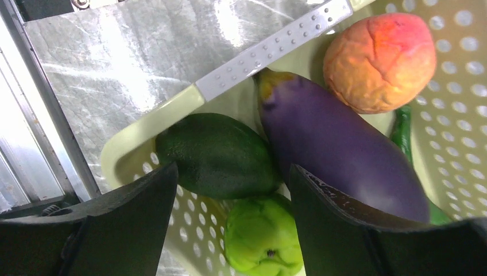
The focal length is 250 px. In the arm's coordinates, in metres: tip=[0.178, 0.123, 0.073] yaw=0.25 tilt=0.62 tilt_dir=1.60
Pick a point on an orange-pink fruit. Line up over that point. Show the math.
Orange-pink fruit: at (379, 66)
Going straight down, the gripper lands at: (231, 163)
Offset right in the image: about 0.088 m
Offset up in the image: about 0.060 m
Image right, in the arm's axes = (cos(yaw), sin(yaw)) = (cos(0.25), sin(0.25)) = (0.969, 0.247)
Image up, in the arm's axes = (-sin(yaw), cos(yaw)) = (-0.247, 0.969)
Move = offset right * image right + offset up * image up = 0.088 * (0.969, 0.247) + 0.060 * (-0.247, 0.969) = (0.070, 0.080) m
Goal = tip + move = (0.178, 0.123) + (0.070, 0.080) = (0.248, 0.203) m
Distance to move = sqrt(0.070^2 + 0.080^2) = 0.106 m
Lined up to begin with (within 0.02 m)? 0.106 >= 0.02, so no
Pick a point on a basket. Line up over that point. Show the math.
Basket: at (448, 106)
Going straight down, the gripper lands at: (231, 163)
Offset right in the image: about 0.157 m
Offset up in the image: about 0.033 m
Image right, in the arm's axes = (cos(yaw), sin(yaw)) = (cos(0.25), sin(0.25)) = (0.969, 0.247)
Image up, in the arm's axes = (-sin(yaw), cos(yaw)) = (-0.247, 0.969)
Move = offset right * image right + offset up * image up = 0.157 * (0.969, 0.247) + 0.033 * (-0.247, 0.969) = (0.144, 0.071) m
Goal = tip + move = (0.178, 0.123) + (0.144, 0.071) = (0.322, 0.194) m
Distance to move = sqrt(0.144^2 + 0.071^2) = 0.161 m
Lined up to begin with (within 0.02 m)? 0.161 >= 0.02, so no
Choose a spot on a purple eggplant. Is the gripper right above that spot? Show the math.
Purple eggplant: at (321, 137)
Going straight down, the gripper lands at: (231, 163)
Offset right in the image: about 0.054 m
Offset up in the image: about 0.018 m
Image right, in the arm's axes = (cos(yaw), sin(yaw)) = (cos(0.25), sin(0.25)) = (0.969, 0.247)
Image up, in the arm's axes = (-sin(yaw), cos(yaw)) = (-0.247, 0.969)
Move = offset right * image right + offset up * image up = 0.054 * (0.969, 0.247) + 0.018 * (-0.247, 0.969) = (0.048, 0.031) m
Goal = tip + move = (0.178, 0.123) + (0.048, 0.031) = (0.226, 0.154) m
Distance to move = sqrt(0.048^2 + 0.031^2) = 0.057 m
Lined up (within 0.02 m)? 0.057 >= 0.02, so no
